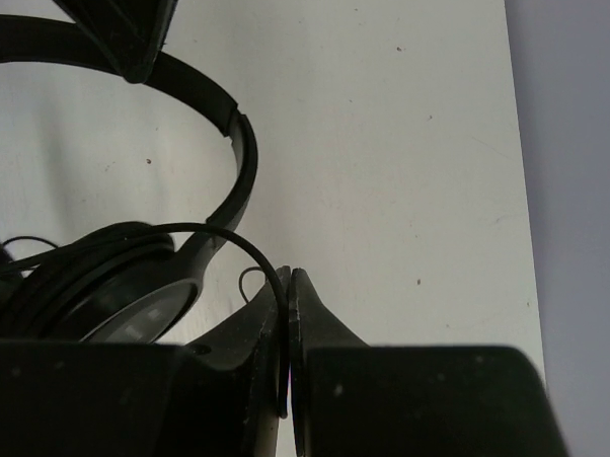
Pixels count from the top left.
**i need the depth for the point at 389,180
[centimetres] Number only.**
46.9

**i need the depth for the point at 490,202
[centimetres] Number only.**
54.0

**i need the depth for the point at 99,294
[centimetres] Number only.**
13.5

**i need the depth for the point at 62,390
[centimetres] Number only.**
3.1

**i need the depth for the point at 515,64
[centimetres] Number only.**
58.0

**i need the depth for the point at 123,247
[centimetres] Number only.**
14.1

